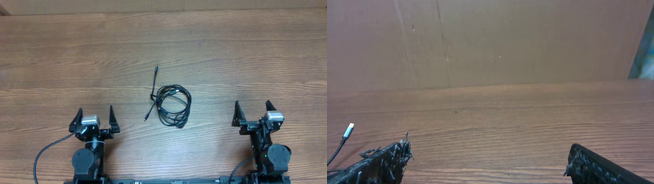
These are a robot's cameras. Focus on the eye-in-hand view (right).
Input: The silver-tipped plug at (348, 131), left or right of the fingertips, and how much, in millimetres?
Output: 296 millimetres to the left
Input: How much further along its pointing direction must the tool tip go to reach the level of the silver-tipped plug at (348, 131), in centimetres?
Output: 20 centimetres
